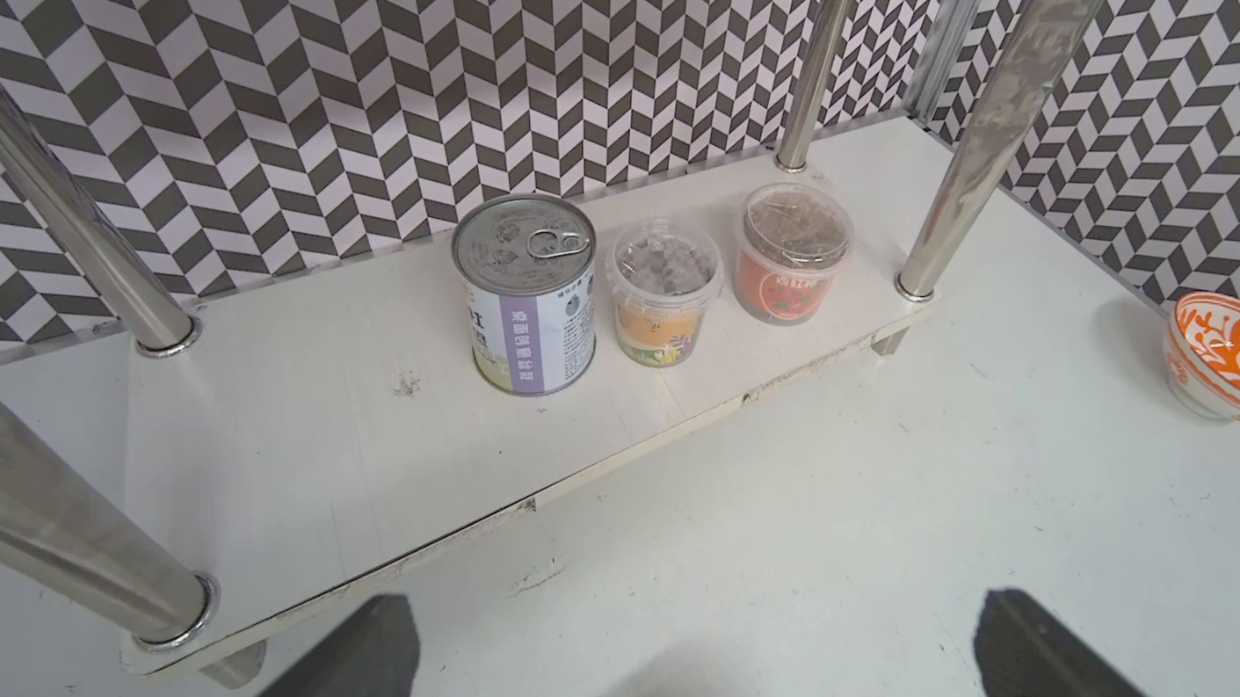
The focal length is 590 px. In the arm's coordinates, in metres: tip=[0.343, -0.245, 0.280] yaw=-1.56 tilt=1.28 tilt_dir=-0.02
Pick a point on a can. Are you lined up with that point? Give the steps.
Can: pixel (526, 239)
Spot straight below the gripper: below the image
Gap right in the image: about -0.063 m
Gap up in the image: about 0.205 m
Image right, in the arm's axes = (cos(yaw), sin(yaw)) = (cos(-1.56), sin(-1.56)) = (0.011, -1.000)
Image up, in the arm's axes = (-sin(yaw), cos(yaw)) = (1.000, 0.011)
Move = gap right * image right + gap up * image up = -0.063 * (0.011, -1.000) + 0.205 * (1.000, 0.011) = (0.204, 0.065) m
New position = tip + move = (0.343, -0.245) + (0.204, 0.065) = (0.547, -0.180) m
Length of the move = sqrt(0.204^2 + 0.065^2) = 0.214 m
Lined up (within 0.02 m)? 0.214 >= 0.02, so no
